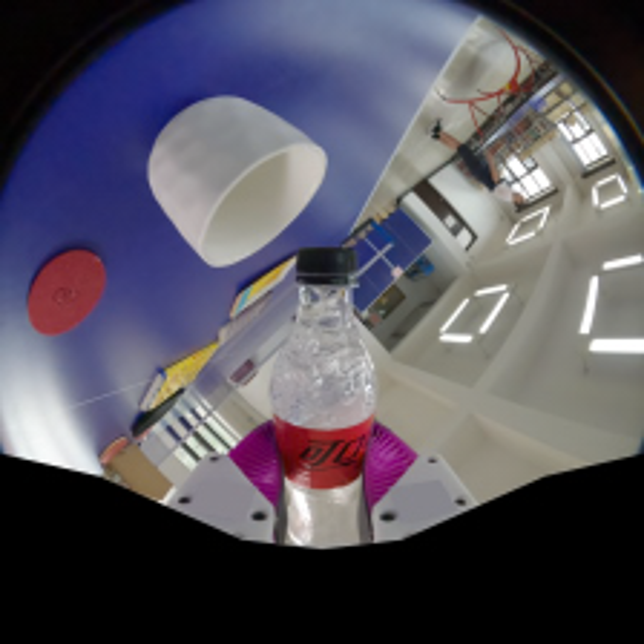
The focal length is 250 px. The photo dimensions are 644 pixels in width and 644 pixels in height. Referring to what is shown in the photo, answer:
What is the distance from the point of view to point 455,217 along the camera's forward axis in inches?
275.48

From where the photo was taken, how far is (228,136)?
11.2cm

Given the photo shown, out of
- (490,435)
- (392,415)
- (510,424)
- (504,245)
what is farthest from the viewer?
(504,245)

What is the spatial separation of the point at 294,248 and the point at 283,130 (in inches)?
20.37

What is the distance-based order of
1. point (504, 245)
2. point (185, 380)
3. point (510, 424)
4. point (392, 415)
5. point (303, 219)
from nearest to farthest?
point (303, 219), point (185, 380), point (510, 424), point (392, 415), point (504, 245)

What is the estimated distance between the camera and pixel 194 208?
0.122 metres

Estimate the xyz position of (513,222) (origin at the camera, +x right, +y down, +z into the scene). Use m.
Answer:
(7.569, -3.908, 7.160)

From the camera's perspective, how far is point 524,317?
9.645 feet

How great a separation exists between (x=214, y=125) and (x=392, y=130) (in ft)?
1.308

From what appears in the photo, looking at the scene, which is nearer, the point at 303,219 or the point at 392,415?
the point at 303,219

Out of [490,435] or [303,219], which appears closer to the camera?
[303,219]

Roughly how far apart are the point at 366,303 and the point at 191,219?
629.3cm

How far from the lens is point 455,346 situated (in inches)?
207.92

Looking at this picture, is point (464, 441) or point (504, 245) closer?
point (464, 441)

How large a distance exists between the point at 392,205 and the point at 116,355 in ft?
24.819

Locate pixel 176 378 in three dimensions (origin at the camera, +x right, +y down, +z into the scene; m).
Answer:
(-0.412, 0.160, 0.612)

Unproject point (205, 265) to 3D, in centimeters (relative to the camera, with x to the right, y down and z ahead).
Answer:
(-16.7, -7.9, 32.7)

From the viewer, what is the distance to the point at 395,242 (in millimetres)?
6463

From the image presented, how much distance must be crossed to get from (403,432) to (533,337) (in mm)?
2910

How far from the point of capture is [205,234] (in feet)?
0.425

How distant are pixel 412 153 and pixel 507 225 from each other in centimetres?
663.0

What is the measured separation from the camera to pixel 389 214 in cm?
650.2

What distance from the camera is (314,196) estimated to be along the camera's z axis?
0.426m
